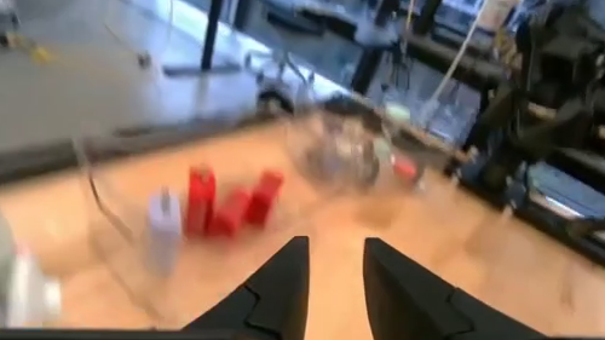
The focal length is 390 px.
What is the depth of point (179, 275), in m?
0.382
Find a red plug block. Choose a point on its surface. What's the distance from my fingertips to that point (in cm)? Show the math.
Where the fingertips would meet: pixel (333, 254), depth ~ 11.0 cm
Red plug block: pixel (268, 186), depth ~ 46.7 cm
Ahead = object depth - fingertip depth = 46.7 - 11.0 = 35.7 cm
Right of the fingertips ~ -4.5 cm
Down from the fingertips ~ -1.7 cm
Straight-line distance = sqrt(ahead**2 + right**2 + down**2) = sqrt(35.7**2 + (-4.5)**2 + (-1.7)**2) = 36.0 cm
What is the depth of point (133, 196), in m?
0.453
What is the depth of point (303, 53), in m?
3.708
